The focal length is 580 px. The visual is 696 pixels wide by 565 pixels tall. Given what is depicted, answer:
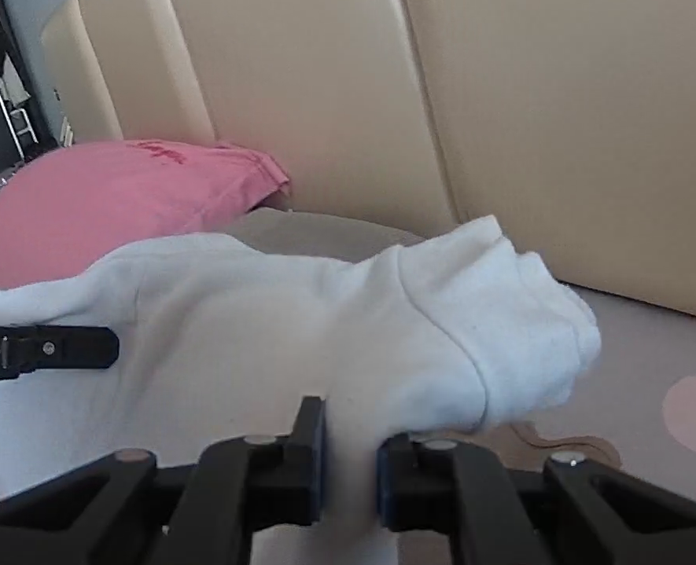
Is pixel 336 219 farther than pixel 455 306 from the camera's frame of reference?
Yes

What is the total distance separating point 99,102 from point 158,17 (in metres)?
0.489

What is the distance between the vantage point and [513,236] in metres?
0.562

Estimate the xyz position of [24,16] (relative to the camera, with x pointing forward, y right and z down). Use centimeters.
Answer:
(186.2, -124.0, -101.5)

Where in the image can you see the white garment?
(283, 319)

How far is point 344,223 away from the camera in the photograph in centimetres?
63.9

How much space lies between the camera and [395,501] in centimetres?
9.4

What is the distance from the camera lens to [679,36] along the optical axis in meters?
0.336

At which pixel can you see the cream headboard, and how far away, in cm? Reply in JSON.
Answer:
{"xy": [637, 60], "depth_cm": 37.2}

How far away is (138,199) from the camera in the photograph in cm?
75.7

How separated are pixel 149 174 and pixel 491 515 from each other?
792 mm

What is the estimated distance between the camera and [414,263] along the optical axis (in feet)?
0.507

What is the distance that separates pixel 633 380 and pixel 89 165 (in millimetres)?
801

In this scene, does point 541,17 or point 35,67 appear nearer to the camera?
point 541,17

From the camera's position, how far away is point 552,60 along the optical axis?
427mm

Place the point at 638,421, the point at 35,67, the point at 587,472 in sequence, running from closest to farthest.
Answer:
the point at 587,472
the point at 638,421
the point at 35,67

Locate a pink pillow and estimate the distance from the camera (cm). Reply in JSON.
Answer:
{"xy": [111, 210], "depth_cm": 75.1}

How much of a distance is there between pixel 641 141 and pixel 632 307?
0.512 feet

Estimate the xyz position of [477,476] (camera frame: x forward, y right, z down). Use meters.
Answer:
(0.088, 0.020, 0.030)

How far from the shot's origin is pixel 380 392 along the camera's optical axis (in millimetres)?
130
